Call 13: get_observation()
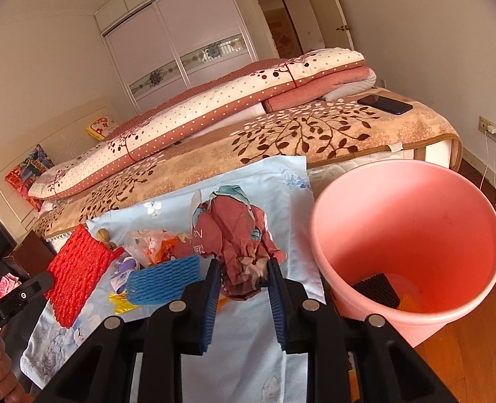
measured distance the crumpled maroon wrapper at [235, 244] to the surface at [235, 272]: 2 cm
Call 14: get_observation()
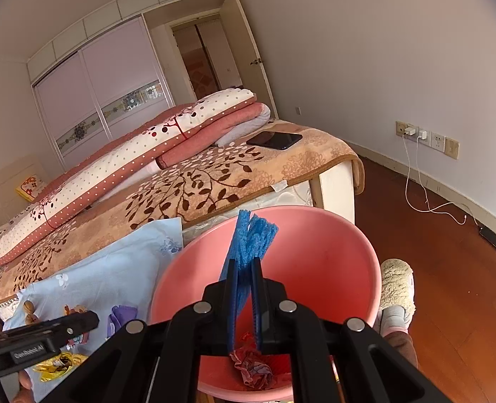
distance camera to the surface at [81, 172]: 61 cm
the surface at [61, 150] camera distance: 208 cm
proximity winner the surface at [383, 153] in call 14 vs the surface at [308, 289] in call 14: the surface at [308, 289] in call 14
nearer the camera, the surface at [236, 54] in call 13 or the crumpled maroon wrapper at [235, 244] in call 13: the crumpled maroon wrapper at [235, 244] in call 13
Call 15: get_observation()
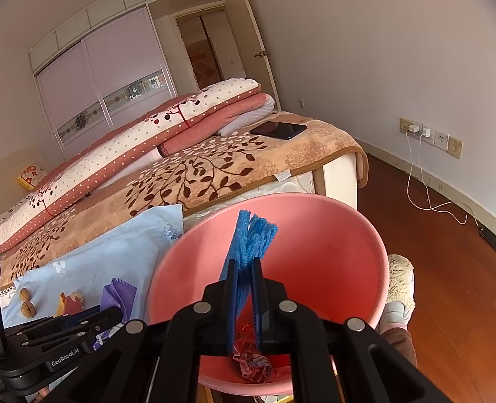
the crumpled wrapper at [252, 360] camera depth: 25 cm
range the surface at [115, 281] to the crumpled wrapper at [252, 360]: 21 cm
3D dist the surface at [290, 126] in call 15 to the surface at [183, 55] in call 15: 292 cm
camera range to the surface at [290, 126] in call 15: 52 cm
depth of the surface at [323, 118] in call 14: 172 cm
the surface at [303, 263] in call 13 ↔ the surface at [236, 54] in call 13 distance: 264 cm
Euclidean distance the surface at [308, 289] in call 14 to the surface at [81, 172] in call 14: 79 cm
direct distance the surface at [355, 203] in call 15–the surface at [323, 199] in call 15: 37 cm
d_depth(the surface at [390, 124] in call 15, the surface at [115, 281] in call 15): 86 cm
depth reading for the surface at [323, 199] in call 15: 24 cm
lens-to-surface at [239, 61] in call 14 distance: 282 cm
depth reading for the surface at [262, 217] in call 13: 14 cm
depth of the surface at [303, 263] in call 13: 21 cm
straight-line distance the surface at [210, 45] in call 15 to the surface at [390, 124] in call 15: 305 cm
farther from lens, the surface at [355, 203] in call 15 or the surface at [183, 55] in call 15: the surface at [183, 55] in call 15
